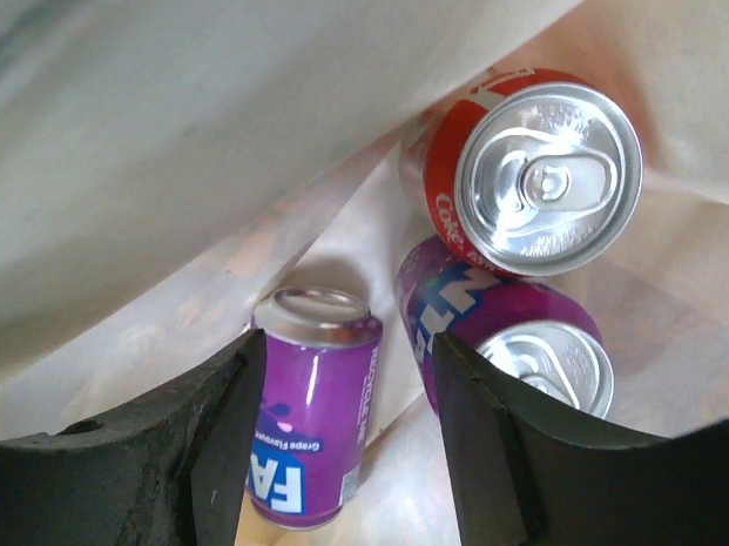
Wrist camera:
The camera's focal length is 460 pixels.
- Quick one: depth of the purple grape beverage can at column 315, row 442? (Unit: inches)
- Approx. 8.2 inches.
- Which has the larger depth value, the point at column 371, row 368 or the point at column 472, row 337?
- The point at column 371, row 368.
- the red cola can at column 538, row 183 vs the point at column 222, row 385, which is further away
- The red cola can at column 538, row 183.
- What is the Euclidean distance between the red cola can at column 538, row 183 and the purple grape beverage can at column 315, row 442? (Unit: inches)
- Approx. 5.8 inches.
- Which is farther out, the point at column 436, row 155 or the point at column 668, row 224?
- The point at column 668, row 224.
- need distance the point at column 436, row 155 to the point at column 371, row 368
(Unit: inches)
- Approx. 4.6 inches.
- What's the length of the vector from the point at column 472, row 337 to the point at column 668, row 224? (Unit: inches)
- Approx. 4.5 inches.
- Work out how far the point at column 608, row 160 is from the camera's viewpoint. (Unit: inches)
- Approx. 4.9 inches.
